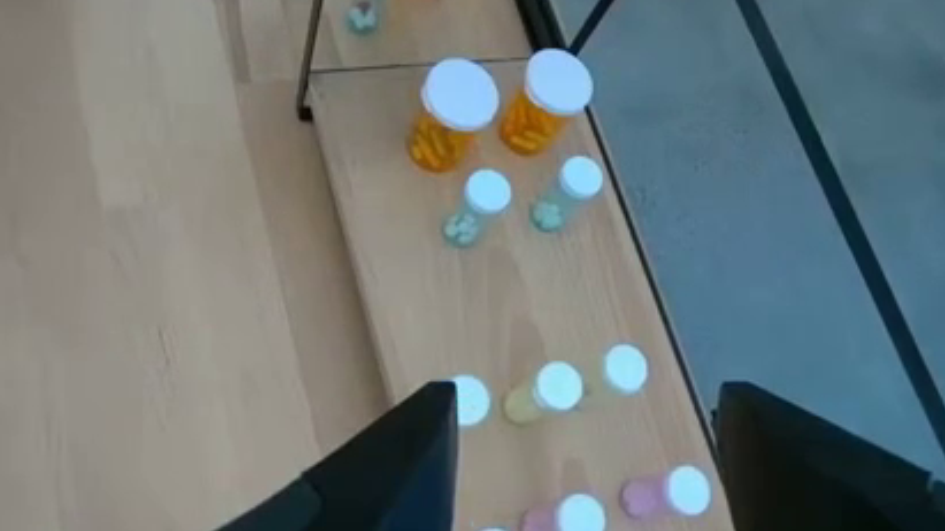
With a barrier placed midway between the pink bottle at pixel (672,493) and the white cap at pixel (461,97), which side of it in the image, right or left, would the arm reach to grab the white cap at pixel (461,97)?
Left
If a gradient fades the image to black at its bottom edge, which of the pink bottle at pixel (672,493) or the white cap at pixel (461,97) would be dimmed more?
The pink bottle
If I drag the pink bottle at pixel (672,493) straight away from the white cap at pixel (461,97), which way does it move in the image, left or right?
Right
